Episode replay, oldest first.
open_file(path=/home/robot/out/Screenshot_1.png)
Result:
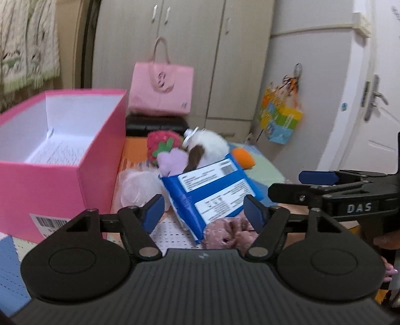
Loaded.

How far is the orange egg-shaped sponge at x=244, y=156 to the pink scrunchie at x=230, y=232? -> 20.6 cm.
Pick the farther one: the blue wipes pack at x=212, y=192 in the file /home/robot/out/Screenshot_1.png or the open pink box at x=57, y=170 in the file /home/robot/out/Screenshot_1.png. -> The blue wipes pack.
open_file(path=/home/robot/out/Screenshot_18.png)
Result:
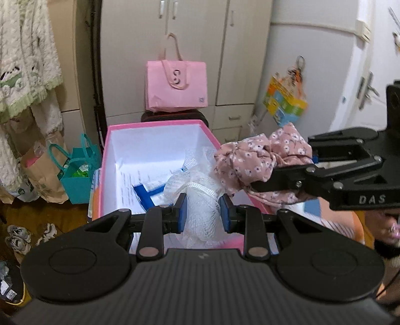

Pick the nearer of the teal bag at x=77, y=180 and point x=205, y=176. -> Point x=205, y=176.
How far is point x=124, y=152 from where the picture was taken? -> 39.5 cm.
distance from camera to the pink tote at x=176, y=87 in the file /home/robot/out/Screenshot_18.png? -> 90.9 cm.
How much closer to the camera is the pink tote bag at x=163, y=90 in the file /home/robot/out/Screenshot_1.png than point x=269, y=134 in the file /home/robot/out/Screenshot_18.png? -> 38.5 cm.
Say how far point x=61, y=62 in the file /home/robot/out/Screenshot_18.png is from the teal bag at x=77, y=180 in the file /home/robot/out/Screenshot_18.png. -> 67.1 cm.
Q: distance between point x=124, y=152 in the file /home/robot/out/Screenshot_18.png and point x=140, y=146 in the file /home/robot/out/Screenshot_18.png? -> 4.2 cm.
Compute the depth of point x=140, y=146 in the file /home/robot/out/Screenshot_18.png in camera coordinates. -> 39.9 cm.
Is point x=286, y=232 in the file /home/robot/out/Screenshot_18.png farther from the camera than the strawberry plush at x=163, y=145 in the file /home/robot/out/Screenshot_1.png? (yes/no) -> No.
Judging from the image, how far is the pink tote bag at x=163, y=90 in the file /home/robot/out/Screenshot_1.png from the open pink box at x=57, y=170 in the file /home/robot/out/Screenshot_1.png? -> 85.6 cm.
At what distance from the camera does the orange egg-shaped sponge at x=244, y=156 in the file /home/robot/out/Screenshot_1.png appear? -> 35.4 cm.
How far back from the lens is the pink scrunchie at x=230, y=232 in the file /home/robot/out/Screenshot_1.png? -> 16.9 cm.
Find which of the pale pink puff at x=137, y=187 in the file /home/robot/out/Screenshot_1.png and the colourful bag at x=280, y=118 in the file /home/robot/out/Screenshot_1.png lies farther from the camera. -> The colourful bag.
